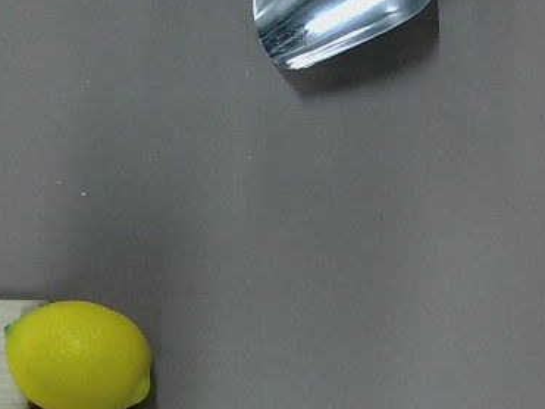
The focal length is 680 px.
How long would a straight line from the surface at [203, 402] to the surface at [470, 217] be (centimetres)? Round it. 22 centimetres.
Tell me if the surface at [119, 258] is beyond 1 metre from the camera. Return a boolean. False
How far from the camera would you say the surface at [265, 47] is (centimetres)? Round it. 49 centimetres.
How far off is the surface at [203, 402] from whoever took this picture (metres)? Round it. 0.47 metres.
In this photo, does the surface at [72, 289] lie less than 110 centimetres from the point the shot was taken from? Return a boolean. True
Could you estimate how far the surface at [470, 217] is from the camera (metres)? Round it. 0.47 metres.
